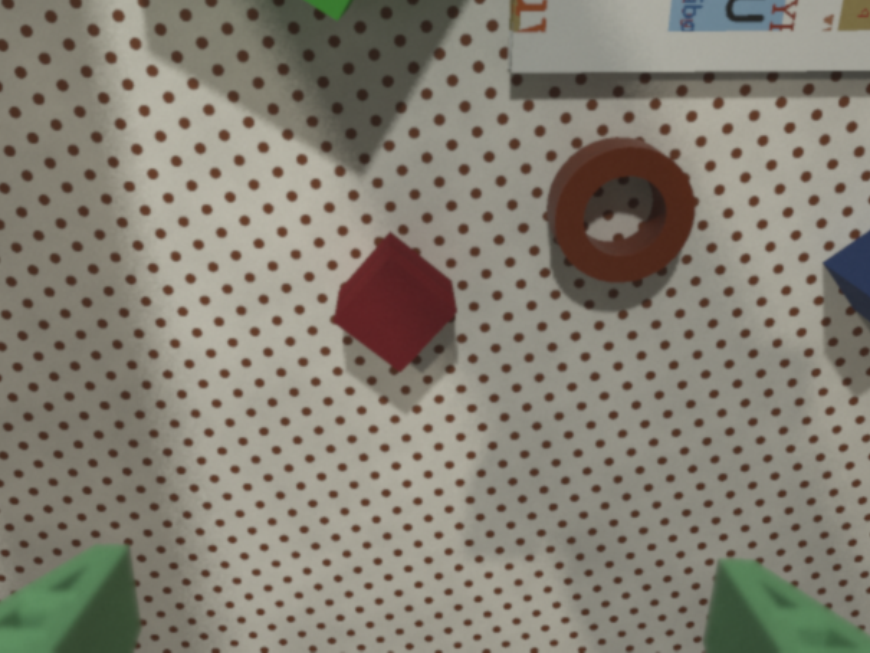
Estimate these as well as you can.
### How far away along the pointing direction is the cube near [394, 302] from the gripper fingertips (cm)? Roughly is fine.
22

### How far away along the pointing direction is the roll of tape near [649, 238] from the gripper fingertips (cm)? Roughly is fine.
24

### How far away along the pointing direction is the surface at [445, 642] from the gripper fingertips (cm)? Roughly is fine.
25

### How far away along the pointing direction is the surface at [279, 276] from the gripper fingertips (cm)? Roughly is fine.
25

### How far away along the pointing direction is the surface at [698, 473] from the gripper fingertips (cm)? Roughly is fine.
26

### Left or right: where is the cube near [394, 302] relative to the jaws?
left

